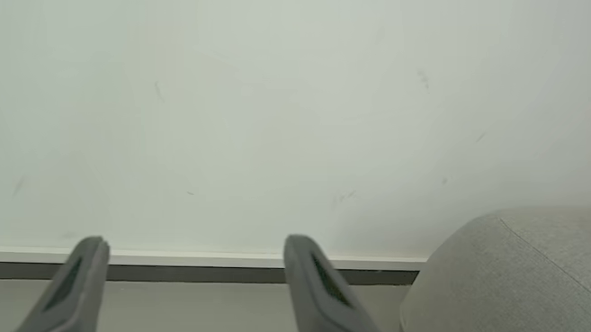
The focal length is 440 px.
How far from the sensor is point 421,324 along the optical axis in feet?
2.221

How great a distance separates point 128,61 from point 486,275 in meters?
0.553

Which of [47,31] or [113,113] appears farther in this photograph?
[113,113]

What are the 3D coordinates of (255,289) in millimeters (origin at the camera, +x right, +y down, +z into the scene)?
(-75, 246, 868)

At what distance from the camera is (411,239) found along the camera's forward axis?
38.35 inches

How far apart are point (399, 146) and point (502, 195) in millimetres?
286

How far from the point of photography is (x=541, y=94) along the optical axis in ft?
2.940

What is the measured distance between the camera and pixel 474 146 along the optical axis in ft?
2.964

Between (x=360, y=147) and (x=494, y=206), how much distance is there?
0.355 m

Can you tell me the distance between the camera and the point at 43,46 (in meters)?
0.559

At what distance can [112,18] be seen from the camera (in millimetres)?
580

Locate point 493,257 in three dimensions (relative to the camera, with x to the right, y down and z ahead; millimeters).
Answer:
(243, 117, 610)

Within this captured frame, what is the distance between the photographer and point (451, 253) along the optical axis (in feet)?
2.190

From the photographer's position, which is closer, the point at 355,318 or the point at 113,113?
the point at 355,318

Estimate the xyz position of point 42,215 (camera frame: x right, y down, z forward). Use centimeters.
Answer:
(-41.6, 7.8, 65.9)

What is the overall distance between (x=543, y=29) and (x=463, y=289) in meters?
0.463

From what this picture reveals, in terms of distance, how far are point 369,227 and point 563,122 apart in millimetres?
394

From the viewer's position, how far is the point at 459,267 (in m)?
0.646

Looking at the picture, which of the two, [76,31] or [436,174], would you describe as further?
[436,174]

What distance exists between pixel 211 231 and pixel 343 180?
0.836 feet

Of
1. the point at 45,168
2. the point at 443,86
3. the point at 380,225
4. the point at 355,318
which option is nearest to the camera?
the point at 355,318

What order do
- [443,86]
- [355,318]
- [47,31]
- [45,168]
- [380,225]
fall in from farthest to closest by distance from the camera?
1. [380,225]
2. [443,86]
3. [45,168]
4. [47,31]
5. [355,318]

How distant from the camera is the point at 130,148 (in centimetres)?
66.7
